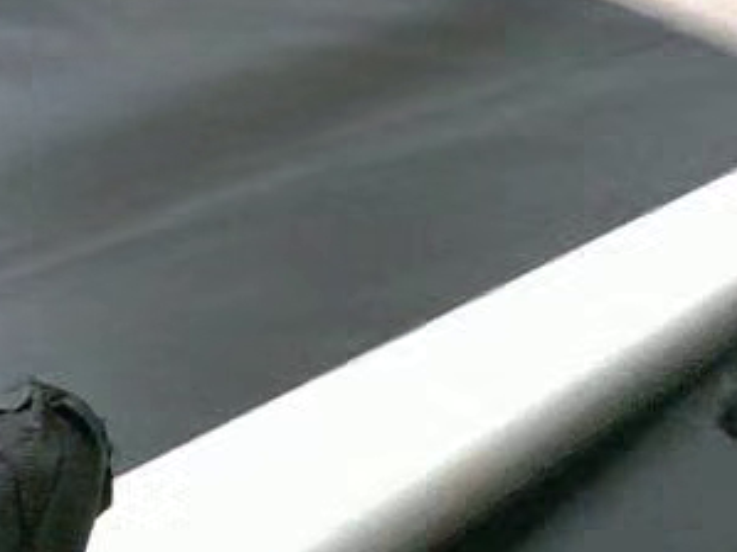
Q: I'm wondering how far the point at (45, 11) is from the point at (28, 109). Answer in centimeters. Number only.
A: 9.9
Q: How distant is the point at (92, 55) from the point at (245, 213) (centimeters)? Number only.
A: 13.9
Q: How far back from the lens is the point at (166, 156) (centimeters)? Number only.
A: 33.4
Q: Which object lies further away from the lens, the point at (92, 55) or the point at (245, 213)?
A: point at (92, 55)
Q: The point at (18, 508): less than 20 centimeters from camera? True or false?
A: true
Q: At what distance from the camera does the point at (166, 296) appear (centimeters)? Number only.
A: 26.7
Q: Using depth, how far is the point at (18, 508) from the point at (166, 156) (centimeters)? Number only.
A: 26.6
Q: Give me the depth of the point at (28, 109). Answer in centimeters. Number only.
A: 35.8
